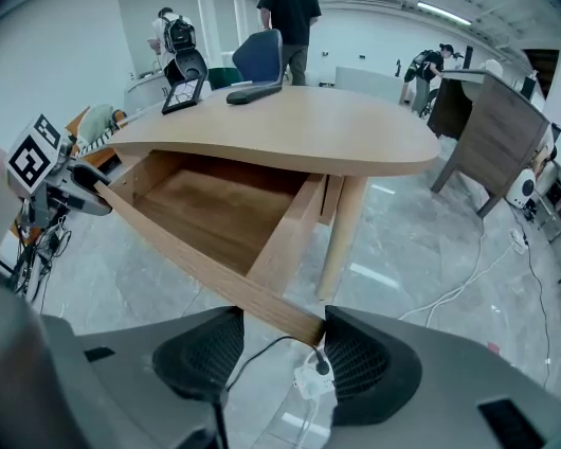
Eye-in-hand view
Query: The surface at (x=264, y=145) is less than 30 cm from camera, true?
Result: yes
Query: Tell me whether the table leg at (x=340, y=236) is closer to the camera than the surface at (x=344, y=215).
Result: no
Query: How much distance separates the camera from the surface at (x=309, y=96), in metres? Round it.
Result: It's about 0.29 m away.
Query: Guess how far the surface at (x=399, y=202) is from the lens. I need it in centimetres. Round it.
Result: 71 cm.
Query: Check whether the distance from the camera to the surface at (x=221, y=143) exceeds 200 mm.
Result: no
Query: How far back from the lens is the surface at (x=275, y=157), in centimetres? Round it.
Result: Approximately 13 cm.
